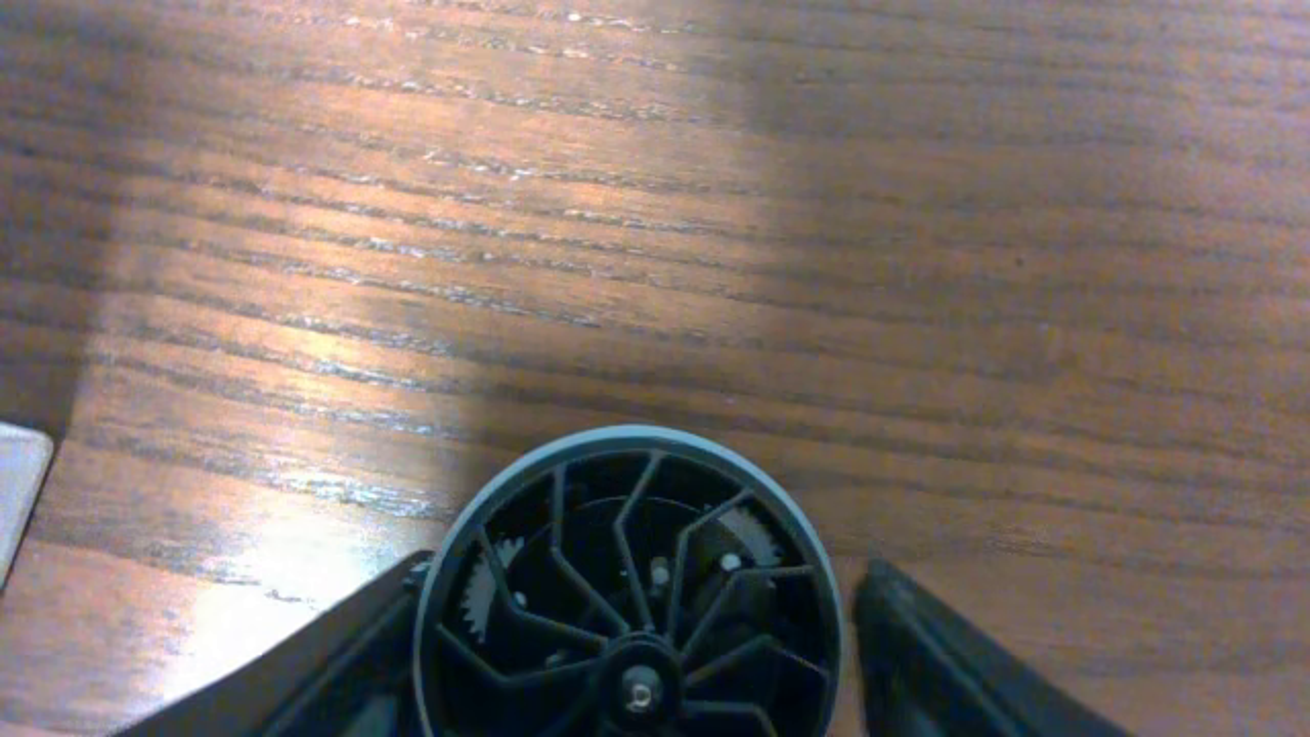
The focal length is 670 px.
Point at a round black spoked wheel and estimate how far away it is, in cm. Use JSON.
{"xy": [629, 611], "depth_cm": 7.9}
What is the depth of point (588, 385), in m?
0.105
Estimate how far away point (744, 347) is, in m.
0.107
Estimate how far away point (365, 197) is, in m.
0.106
